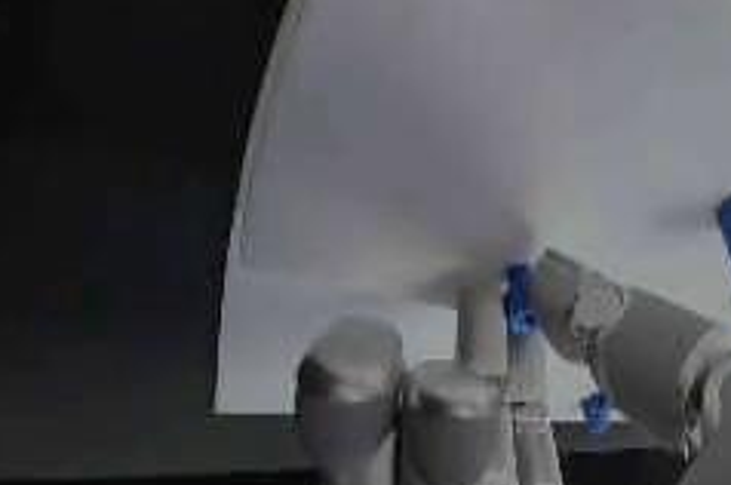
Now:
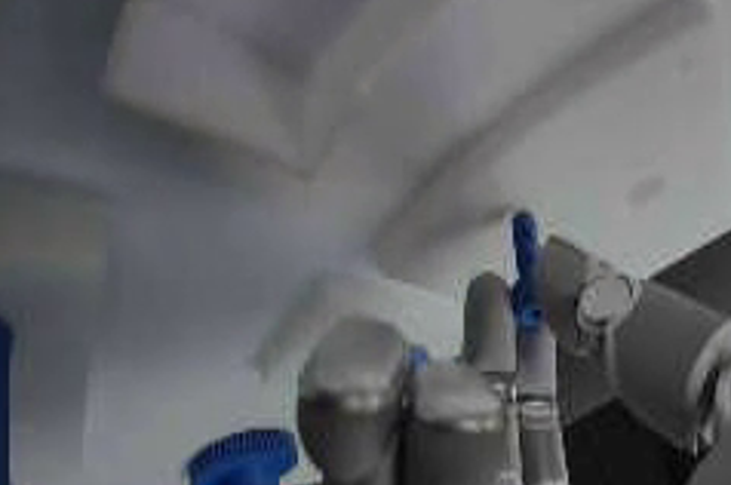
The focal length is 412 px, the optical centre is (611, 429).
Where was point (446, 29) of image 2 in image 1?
out of view
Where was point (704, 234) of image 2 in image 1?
out of view
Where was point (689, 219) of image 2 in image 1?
out of view
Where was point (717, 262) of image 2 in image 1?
out of view
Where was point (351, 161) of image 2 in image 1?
out of view
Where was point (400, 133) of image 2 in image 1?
out of view
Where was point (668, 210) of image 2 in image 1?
out of view
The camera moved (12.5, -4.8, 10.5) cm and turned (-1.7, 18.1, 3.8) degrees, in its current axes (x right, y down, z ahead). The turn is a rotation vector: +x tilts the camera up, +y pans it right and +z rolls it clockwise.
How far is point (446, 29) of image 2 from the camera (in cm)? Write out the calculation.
Same point in image 1: out of view, so can't triangulate
Depth ~ 6.3 cm
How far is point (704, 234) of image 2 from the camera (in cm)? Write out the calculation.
Same point in image 1: out of view, so can't triangulate
Depth ~ 22.1 cm
